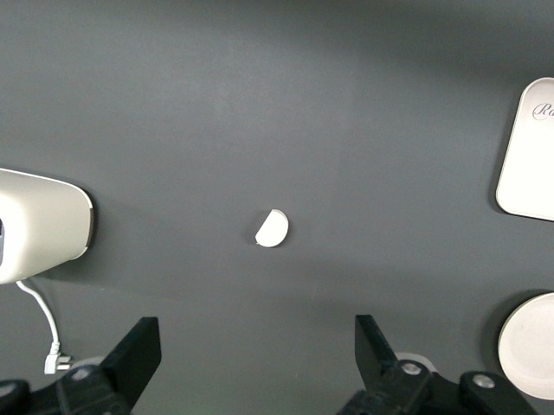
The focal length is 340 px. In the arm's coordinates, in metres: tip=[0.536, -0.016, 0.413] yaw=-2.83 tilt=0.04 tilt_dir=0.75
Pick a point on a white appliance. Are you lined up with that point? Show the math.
White appliance: at (39, 225)
Spot straight below the gripper: (283, 223)
Error right in the picture ≈ -0.328 m
Error up in the picture ≈ 0.018 m
Picture right, in the arm's axes = (cos(yaw), sin(yaw)) = (cos(-2.83), sin(-2.83)) = (-0.952, -0.307)
Picture up, in the arm's axes = (-sin(yaw), cos(yaw)) = (0.307, -0.952)
Move = error right × picture right + error up × picture up = -0.328 × (-0.952, -0.307) + 0.018 × (0.307, -0.952) = (0.318, 0.084) m
Goal = tip + move = (0.536, -0.016) + (0.318, 0.084) = (0.854, 0.068) m
Length of the move = √(0.318² + 0.084²) = 0.329 m
Lined up (within 0.02 m)? 0.329 ≥ 0.02, so no
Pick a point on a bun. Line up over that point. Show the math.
Bun: at (272, 230)
Spot straight below the gripper: (283, 223)
Error right in the picture ≈ -0.018 m
Error up in the picture ≈ -0.011 m
Picture right, in the arm's axes = (cos(yaw), sin(yaw)) = (cos(-2.83), sin(-2.83)) = (-0.952, -0.307)
Picture up, in the arm's axes = (-sin(yaw), cos(yaw)) = (0.307, -0.952)
Move = error right × picture right + error up × picture up = -0.018 × (-0.952, -0.307) + (-0.011) × (0.307, -0.952) = (0.014, 0.016) m
Goal = tip + move = (0.536, -0.016) + (0.014, 0.016) = (0.550, 0.000) m
Length of the move = √(0.014² + 0.016²) = 0.021 m
Lined up before moving (within 0.02 m)? 0.021 ≥ 0.02, so no
